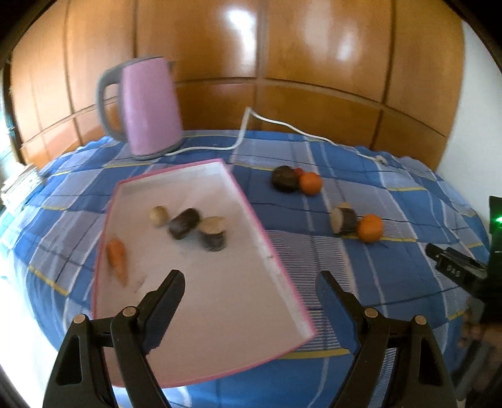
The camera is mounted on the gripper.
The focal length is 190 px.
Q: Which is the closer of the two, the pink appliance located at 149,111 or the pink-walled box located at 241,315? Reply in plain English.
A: Between the pink appliance located at 149,111 and the pink-walled box located at 241,315, the lens is nearest to the pink-walled box.
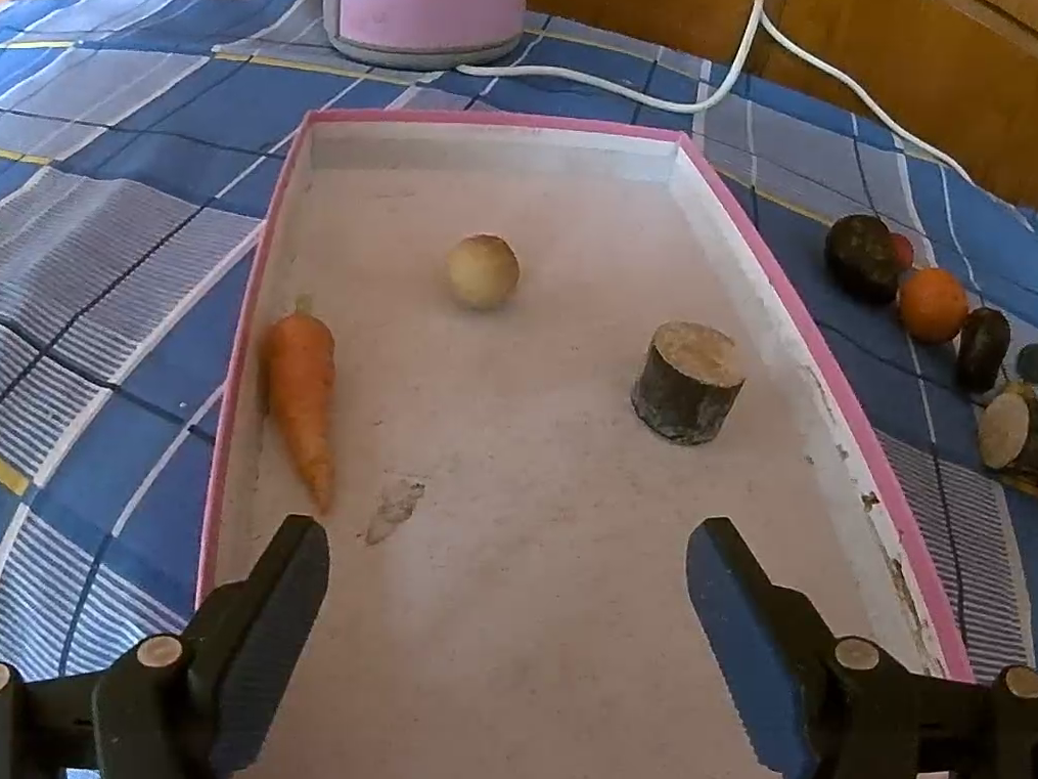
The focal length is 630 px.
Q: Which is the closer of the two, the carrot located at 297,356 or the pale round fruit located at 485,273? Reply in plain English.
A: Between the carrot located at 297,356 and the pale round fruit located at 485,273, the lens is nearest to the carrot.
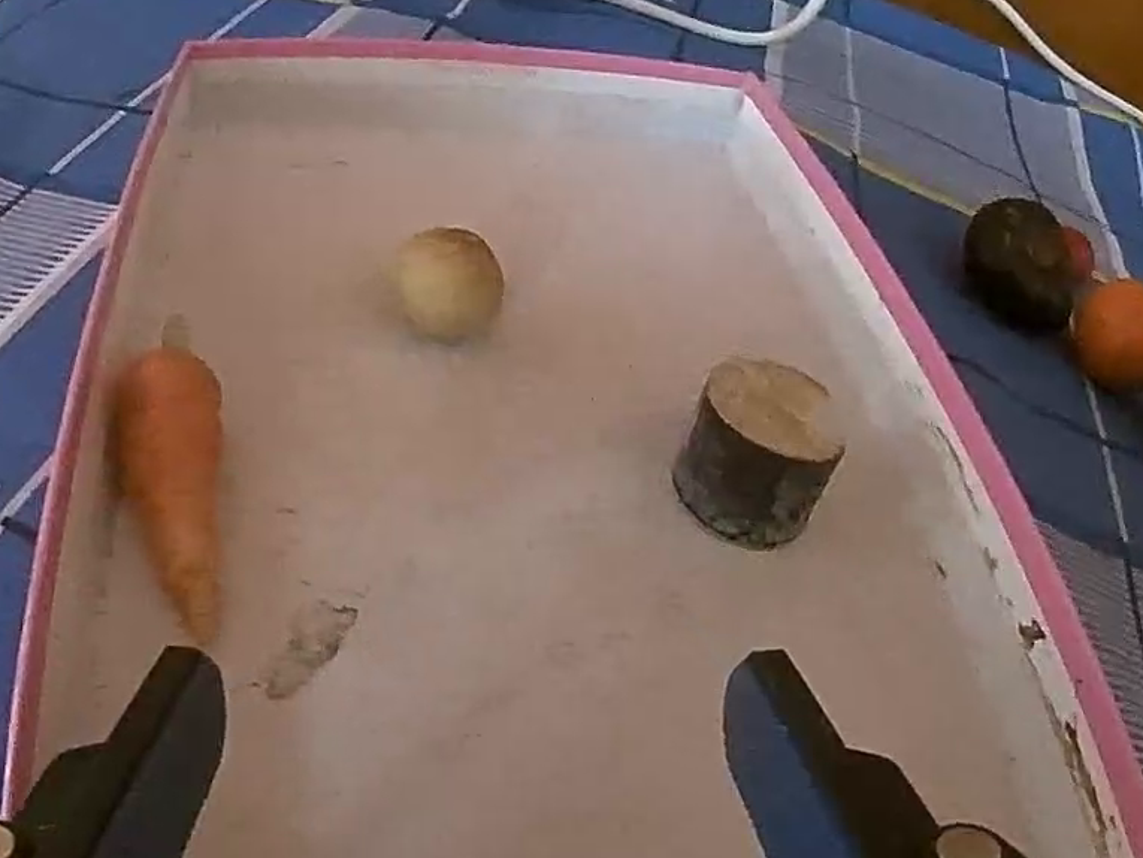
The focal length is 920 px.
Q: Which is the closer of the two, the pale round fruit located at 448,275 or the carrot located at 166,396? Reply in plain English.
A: Between the pale round fruit located at 448,275 and the carrot located at 166,396, the lens is nearest to the carrot.
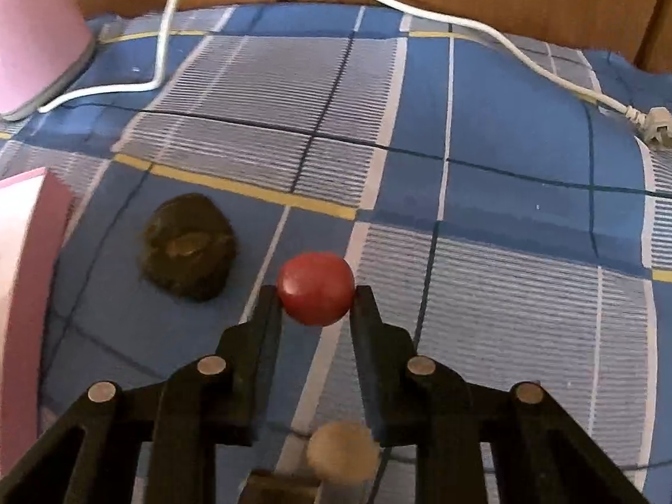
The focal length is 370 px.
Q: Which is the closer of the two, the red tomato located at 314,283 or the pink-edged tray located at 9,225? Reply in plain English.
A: Between the red tomato located at 314,283 and the pink-edged tray located at 9,225, the lens is nearest to the red tomato.
